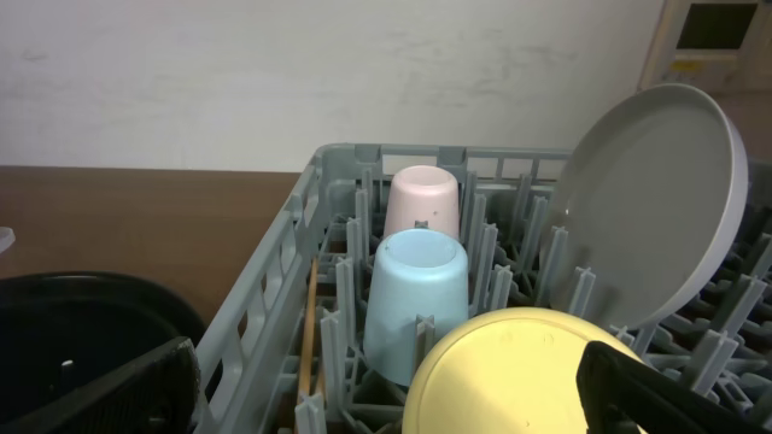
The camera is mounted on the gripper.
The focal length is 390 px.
In the wrist camera image, does the gripper need to move up or down to point straight at the yellow bowl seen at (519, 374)?
1: down
2: up
1

How far must you still advance to be level with the yellow bowl?
1: 9.6cm
2: 6.4cm
2

Tool tip moves 40cm along its heading. Still short of the grey-green plate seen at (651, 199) afterwards?
1: No
2: Yes
1

With 42cm more along my pointing direction, would I still be short of the pink cup?
1: No
2: Yes
1

What's the left-right separation from the fingertips to the yellow bowl?
1: 6.4cm to the right
2: 6.4cm to the left
1

